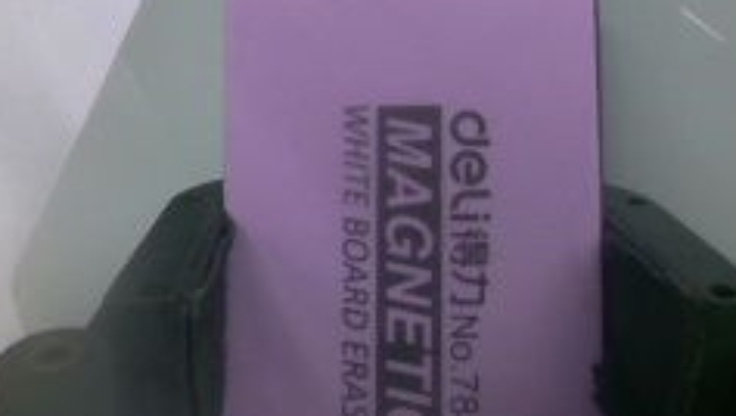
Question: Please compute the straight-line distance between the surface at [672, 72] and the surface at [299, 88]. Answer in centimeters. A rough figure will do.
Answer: 7 centimeters

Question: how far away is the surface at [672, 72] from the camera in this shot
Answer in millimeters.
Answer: 118 millimeters

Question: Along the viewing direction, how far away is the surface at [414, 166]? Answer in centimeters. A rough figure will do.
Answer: 8 centimeters

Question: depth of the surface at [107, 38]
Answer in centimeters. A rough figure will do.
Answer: 37 centimeters

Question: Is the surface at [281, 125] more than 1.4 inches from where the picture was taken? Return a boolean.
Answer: True

